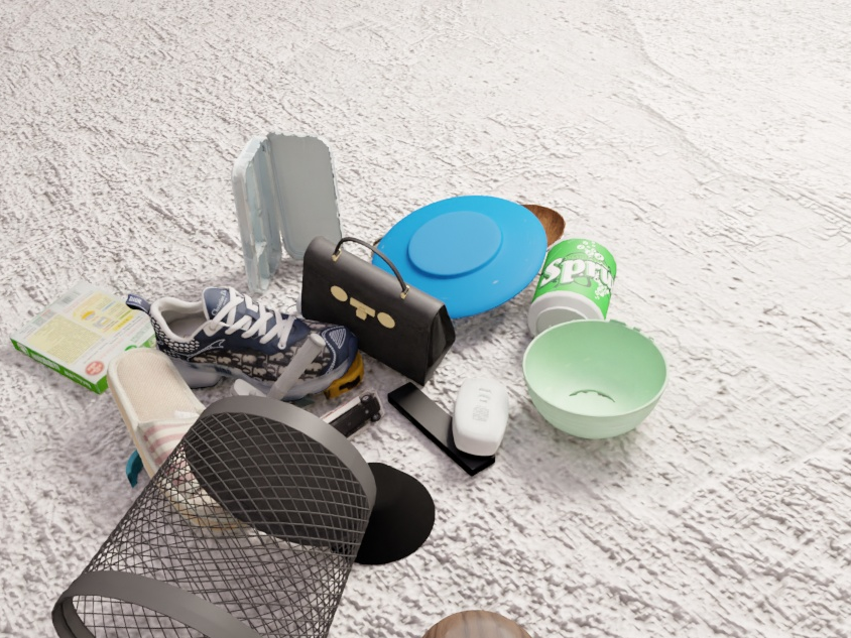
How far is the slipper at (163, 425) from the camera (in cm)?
101.2
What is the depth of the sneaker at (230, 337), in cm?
107.3
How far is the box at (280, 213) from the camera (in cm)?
118.6
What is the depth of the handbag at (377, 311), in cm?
103.4
